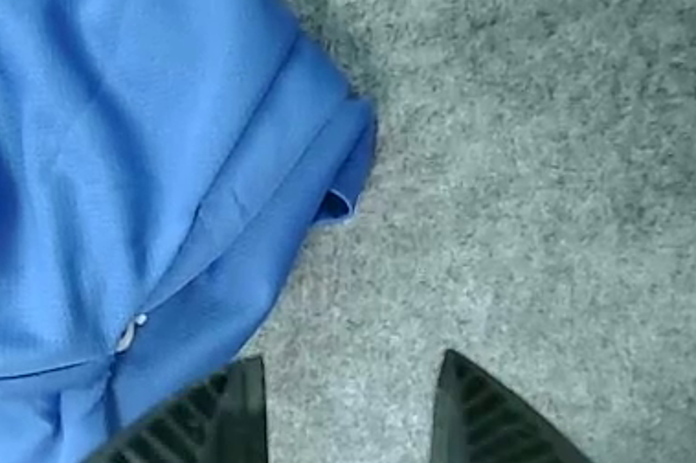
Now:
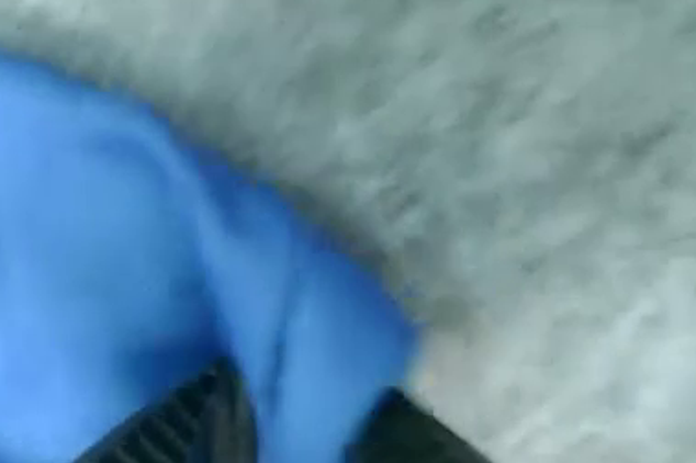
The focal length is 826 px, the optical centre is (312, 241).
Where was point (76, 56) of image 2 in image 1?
out of view
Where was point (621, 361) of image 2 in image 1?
[451, 145]
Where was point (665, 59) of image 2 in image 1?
out of view
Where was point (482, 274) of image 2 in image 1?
[393, 65]
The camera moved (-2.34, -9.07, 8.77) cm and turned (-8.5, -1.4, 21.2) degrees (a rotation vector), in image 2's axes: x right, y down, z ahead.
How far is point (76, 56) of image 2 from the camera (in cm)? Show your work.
Match in image 1: out of view, so can't triangulate
Depth by eye ≈ 11.6 cm
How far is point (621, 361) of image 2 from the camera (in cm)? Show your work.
Match in image 1: (451, 145)
Lens distortion: small
Without the rotation = (451, 145) rotated by (8.5, 1.4, -21.2) degrees = (408, -30)
Disparity in y = -30 - 361 = -391 px
Pixels from centre = -30 - 241 = -271 px
Depth = (focal length * move down - pixels from centre * move ahead) / disparity = (826 * (-9.07) - (-271) * 8.77) / (-391) = (-7491.82 - (-2376.67)) / (-391) = -5115.15 / (-391) = 13.1 cm
